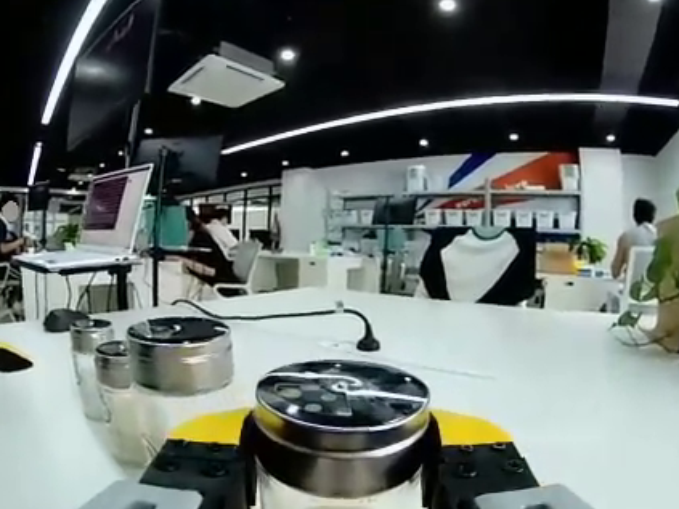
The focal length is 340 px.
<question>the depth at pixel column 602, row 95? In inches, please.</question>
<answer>Looks like 95.8 in.</answer>
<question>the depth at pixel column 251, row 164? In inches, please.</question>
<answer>Looks like 228.1 in.</answer>
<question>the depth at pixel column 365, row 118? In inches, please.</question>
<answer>Looks like 157.8 in.</answer>
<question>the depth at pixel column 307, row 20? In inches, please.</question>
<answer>Looks like 99.2 in.</answer>
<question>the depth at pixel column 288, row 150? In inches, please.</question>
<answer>Looks like 222.9 in.</answer>
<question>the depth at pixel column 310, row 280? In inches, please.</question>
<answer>Looks like 142.9 in.</answer>
